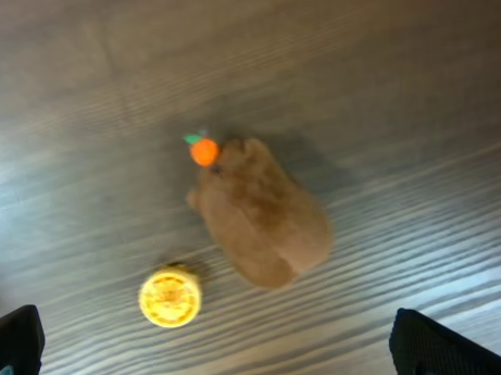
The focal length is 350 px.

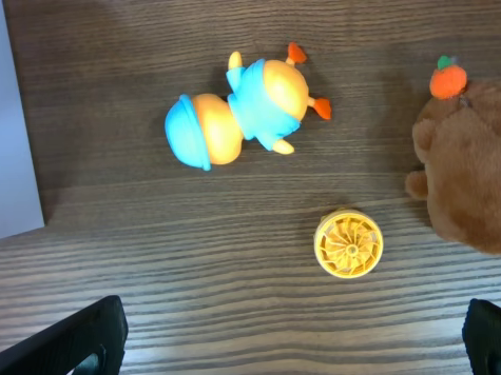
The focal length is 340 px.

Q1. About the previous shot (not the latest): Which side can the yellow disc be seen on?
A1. left

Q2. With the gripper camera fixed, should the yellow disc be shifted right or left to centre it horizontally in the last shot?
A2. left

